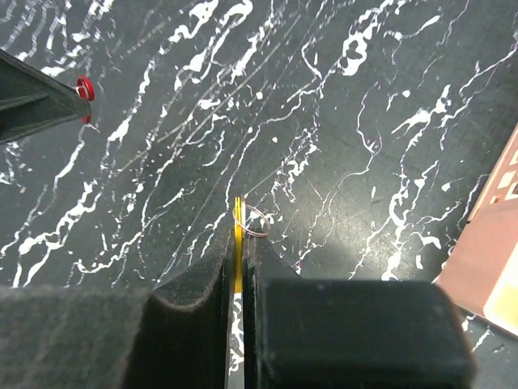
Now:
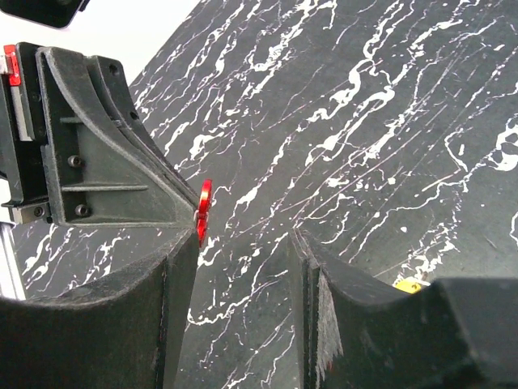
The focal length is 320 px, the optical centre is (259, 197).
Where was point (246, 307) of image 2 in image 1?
[140, 243]
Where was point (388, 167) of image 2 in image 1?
[255, 82]
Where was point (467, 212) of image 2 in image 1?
[324, 116]
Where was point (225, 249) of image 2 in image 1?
[105, 191]
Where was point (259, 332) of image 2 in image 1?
[158, 263]
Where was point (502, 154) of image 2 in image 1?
[347, 60]
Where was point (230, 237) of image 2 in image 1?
[108, 178]
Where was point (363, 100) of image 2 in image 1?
[223, 13]
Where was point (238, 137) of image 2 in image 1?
[94, 66]
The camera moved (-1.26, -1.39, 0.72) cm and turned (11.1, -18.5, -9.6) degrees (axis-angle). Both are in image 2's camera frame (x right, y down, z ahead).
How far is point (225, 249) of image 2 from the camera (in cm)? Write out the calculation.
In image 1: (105, 191)
Lens distortion: small
With the camera's turn undone = (105, 191) rotated by (-11.1, 18.5, 9.6) degrees = (216, 236)
Parallax in y = 236 - 249 = -13 px
Pixels from centre = 236 - 197 = 39 px
Depth = (focal length * move down - pixels from centre * move ahead) / parallax = (320 * (-1.39) - 39 * 0.72) / (-13) = (-444.8 - 28.08) / (-13) = -472.88 / (-13) = 36.4 cm
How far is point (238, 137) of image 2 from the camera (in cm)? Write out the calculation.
In image 1: (94, 66)
Lens distortion: small
With the camera's turn undone = (94, 66) rotated by (-11.1, 18.5, 9.6) degrees = (230, 129)
Parallax in x = 230 - 238 = -8 px, too small to triangulate
Depth by eye ≈ 41.3 cm
